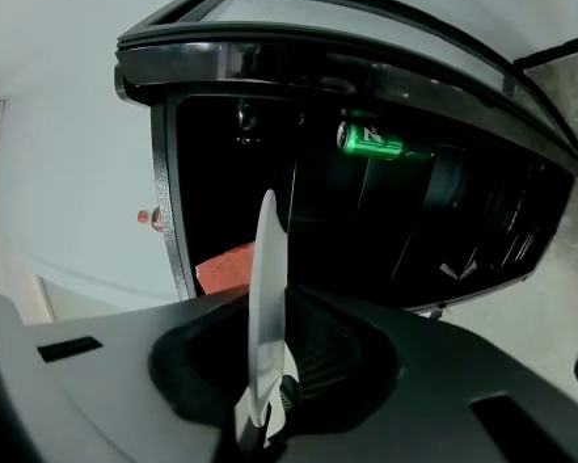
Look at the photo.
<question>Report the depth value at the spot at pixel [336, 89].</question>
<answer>13.9 centimetres</answer>
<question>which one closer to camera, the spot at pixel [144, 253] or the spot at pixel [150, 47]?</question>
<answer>the spot at pixel [150, 47]</answer>
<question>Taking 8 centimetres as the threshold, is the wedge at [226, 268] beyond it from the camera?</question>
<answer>yes</answer>
